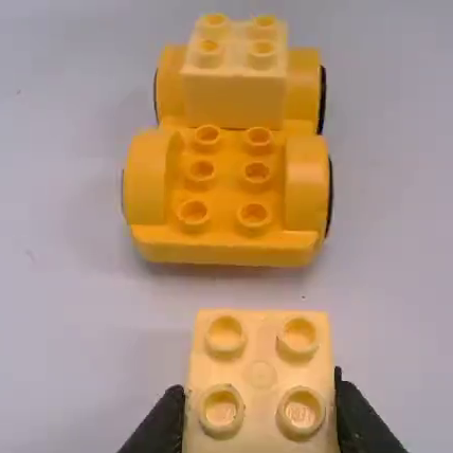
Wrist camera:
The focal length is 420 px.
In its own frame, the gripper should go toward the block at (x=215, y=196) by 0.5 inches to the left and 1.4 inches up.
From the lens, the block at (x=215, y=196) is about 4.6 inches away.
